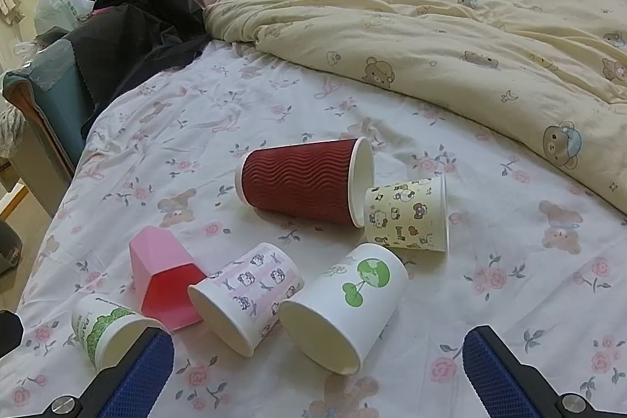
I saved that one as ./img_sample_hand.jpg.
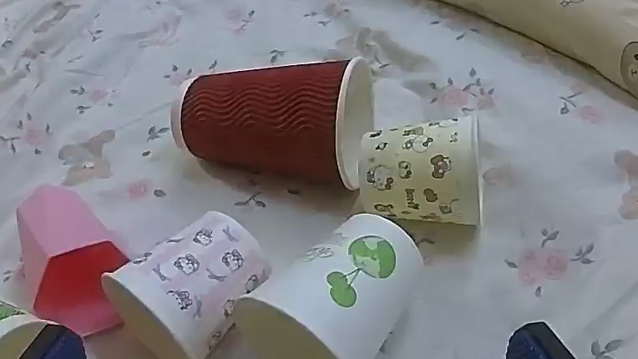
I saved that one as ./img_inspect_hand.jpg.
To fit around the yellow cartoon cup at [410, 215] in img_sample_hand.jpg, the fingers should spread seven centimetres.
